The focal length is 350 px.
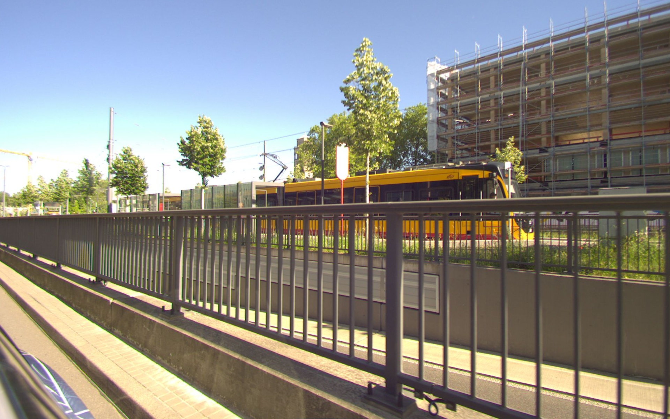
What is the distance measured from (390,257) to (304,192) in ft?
36.7

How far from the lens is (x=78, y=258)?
5.51 metres

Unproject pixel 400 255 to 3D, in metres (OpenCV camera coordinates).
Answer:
(1.75, 1.14, 8.61)

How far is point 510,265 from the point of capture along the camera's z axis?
276 inches

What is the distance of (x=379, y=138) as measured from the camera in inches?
401

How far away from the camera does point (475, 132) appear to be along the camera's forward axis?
43766 millimetres

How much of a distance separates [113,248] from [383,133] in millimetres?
7939

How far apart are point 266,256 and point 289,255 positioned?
1.13 m

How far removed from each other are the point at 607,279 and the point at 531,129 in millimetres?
42707

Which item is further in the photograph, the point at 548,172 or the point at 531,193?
the point at 548,172

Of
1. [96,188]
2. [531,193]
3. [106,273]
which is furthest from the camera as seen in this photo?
[96,188]

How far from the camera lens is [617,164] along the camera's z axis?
3433 cm

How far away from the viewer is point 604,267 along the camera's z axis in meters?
6.05

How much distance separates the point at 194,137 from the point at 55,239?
34.7 feet

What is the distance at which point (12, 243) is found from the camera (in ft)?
34.2

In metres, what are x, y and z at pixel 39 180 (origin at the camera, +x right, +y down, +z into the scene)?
(-36.56, -3.42, 43.79)

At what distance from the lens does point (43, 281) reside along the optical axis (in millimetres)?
6414

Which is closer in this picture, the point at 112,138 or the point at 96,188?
the point at 112,138

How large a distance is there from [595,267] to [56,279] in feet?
29.6

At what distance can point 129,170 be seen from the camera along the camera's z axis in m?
23.4

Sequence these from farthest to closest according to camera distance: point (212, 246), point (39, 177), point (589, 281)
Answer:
point (39, 177) → point (212, 246) → point (589, 281)

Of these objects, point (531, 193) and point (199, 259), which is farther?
point (199, 259)

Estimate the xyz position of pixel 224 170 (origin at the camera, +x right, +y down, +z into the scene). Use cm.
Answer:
(-520, -180, 1719)
